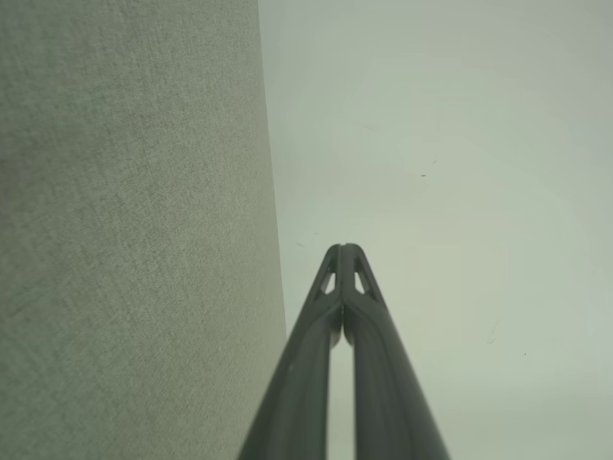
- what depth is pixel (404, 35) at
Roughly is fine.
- approx. 0.43 m
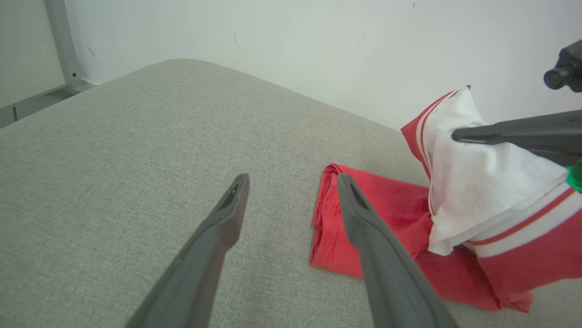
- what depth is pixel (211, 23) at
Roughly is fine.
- approx. 0.57 m
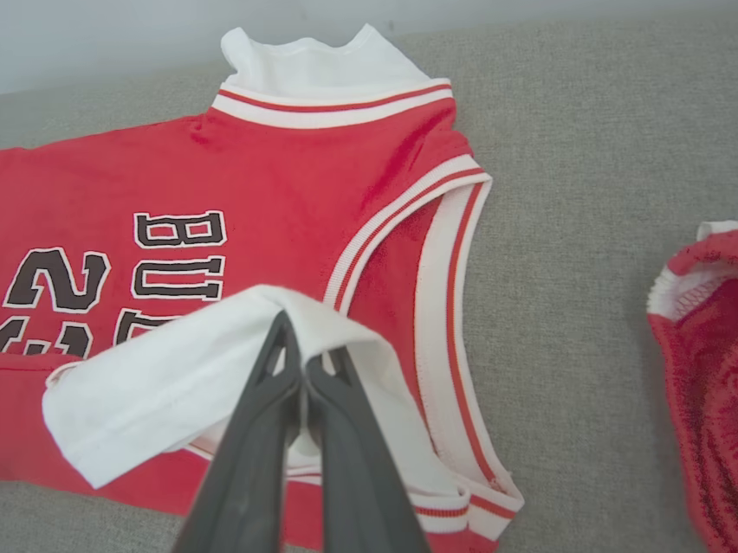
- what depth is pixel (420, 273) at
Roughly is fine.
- approx. 0.20 m
